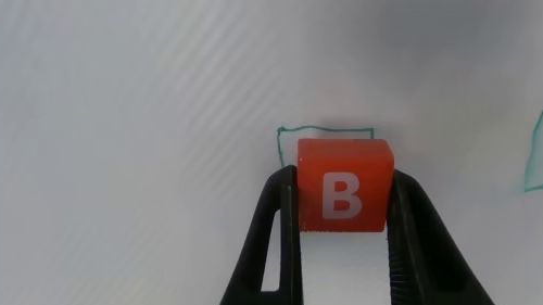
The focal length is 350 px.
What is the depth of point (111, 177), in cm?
15.6
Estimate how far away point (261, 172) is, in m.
0.156
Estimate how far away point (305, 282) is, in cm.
19.1
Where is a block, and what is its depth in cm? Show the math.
Pixel: (343, 166)
Edges: (298, 185), (390, 185)
Apparent size = 390 - 298 = 92 px
Actual size: about 3.1 cm
Depth = focal length * actual size / apparent size = 350 * 3.1 / 92 = 11.8 cm
